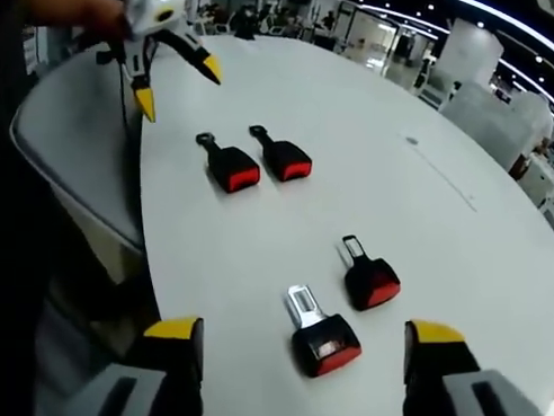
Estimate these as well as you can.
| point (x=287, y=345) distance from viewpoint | 7.4 in |
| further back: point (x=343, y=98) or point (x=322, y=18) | Point (x=322, y=18) |
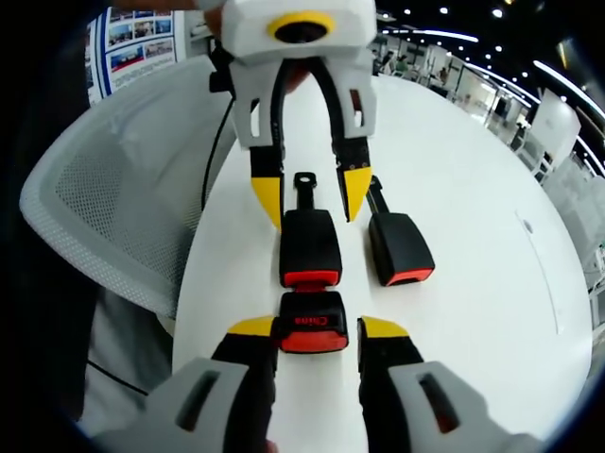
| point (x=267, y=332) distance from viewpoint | 3.4 in |
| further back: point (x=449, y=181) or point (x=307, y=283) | Point (x=449, y=181) |
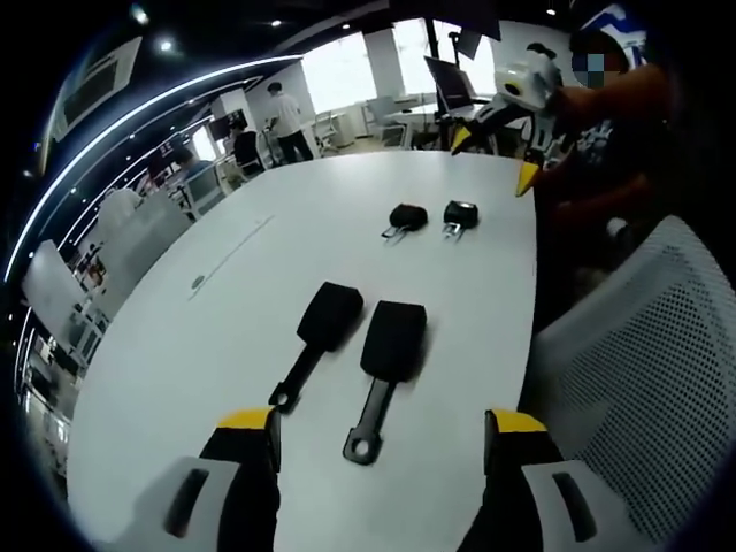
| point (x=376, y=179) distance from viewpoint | 21.0 in |
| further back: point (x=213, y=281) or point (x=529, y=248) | Point (x=213, y=281) |
